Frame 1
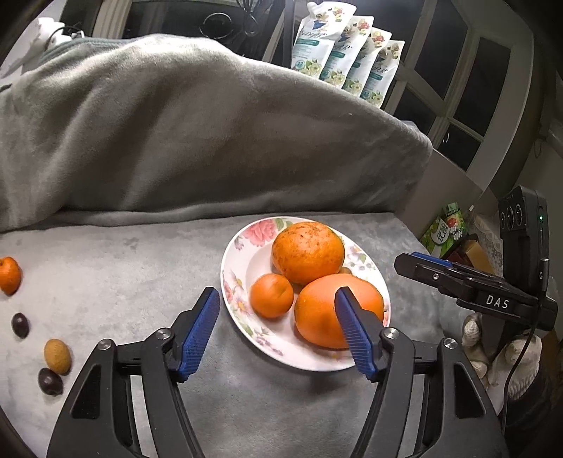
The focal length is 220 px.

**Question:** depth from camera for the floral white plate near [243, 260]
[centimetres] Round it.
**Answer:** 21 centimetres

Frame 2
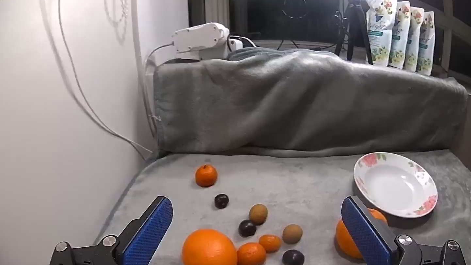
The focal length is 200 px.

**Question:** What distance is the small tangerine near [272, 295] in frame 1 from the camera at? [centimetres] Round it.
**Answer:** 17 centimetres

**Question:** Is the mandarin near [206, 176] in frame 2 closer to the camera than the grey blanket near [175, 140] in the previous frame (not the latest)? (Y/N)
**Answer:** N

